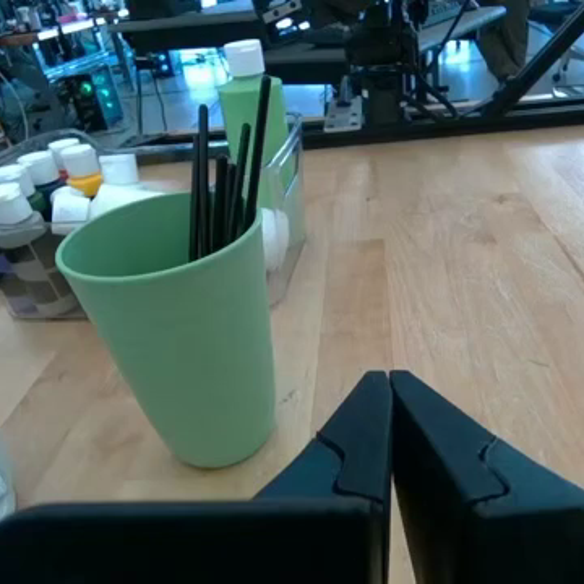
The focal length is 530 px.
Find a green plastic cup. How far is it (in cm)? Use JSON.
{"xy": [177, 331], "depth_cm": 21.6}
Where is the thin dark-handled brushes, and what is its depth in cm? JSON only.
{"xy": [221, 180], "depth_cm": 24.8}
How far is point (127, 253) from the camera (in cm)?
25.9
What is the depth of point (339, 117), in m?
0.765
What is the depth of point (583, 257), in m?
0.407
